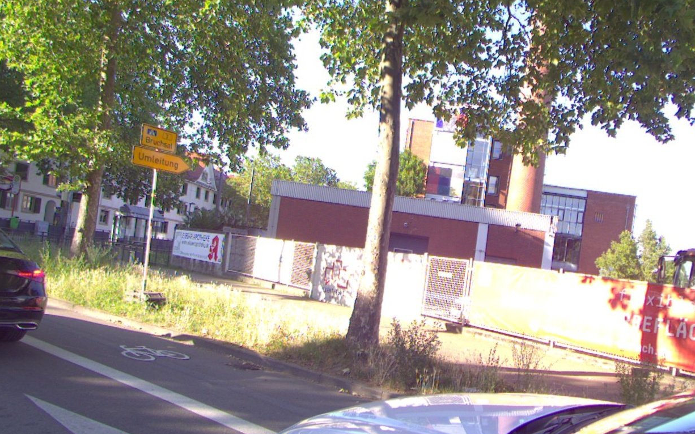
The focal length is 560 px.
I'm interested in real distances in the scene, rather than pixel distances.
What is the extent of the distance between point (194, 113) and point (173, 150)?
8.62 metres

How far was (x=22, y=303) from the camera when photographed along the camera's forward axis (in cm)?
651

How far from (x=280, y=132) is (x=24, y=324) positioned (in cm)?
1487

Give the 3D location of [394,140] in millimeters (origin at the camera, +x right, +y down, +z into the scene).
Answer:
(706, -1058, 8178)

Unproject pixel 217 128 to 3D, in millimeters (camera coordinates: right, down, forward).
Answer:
(-4731, -3120, 21809)

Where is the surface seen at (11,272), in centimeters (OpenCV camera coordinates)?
(-350, 58, 628)

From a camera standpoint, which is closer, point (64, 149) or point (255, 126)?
point (64, 149)

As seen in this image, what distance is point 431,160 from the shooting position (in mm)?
54546

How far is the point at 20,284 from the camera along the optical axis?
6392 mm

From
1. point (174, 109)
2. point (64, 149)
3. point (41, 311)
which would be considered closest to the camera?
point (41, 311)

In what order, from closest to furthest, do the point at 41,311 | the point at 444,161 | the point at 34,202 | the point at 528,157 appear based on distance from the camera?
1. the point at 41,311
2. the point at 528,157
3. the point at 444,161
4. the point at 34,202

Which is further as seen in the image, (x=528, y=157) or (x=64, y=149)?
(x=64, y=149)

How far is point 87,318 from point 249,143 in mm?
12623

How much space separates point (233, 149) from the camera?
1979cm

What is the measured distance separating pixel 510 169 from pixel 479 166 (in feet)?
24.9

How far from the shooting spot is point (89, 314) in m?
10.6

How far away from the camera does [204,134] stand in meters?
20.6

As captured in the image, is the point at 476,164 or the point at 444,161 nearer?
the point at 444,161

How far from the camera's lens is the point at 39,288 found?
21.2 ft

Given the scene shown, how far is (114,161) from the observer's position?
1668 centimetres

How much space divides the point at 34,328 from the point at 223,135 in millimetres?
15954

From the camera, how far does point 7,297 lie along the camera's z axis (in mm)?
6198

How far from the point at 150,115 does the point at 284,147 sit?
125ft
